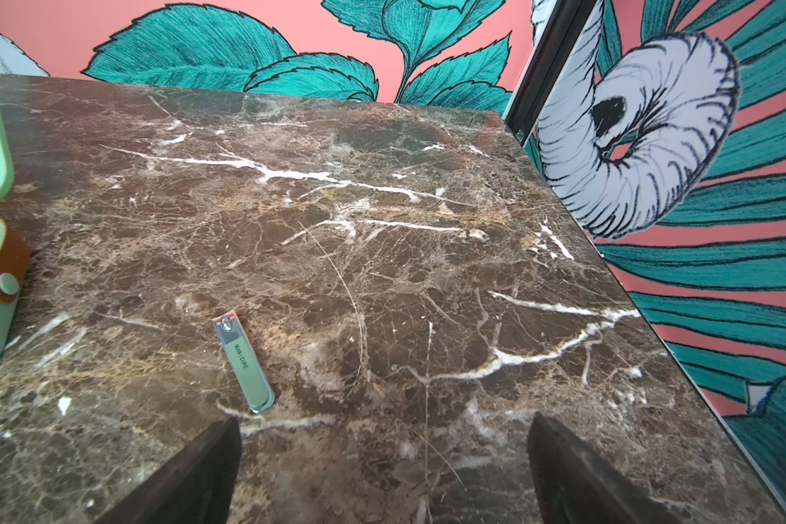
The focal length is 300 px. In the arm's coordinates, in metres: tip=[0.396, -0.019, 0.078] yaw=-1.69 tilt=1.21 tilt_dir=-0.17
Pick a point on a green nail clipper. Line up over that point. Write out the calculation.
Green nail clipper: at (243, 365)
Going straight down, the gripper lands at: (362, 477)
Gap right in the picture ≈ -0.069 m
Gap up in the picture ≈ 0.046 m
Picture right, in the arm's axes = (cos(yaw), sin(yaw)) = (cos(-1.69), sin(-1.69)) = (-0.119, -0.993)
Picture up, in the arm's axes = (-sin(yaw), cos(yaw)) = (0.993, -0.119)
Move = gap right · picture right + gap up · picture up = -0.069 · (-0.119, -0.993) + 0.046 · (0.993, -0.119) = (0.054, 0.063) m
Target = tip + move = (0.396, -0.019) + (0.054, 0.063) = (0.450, 0.044) m
Length of the move = √(0.054² + 0.063²) = 0.083 m
Already lined up (within 0.02 m)? 0.083 ≥ 0.02, so no
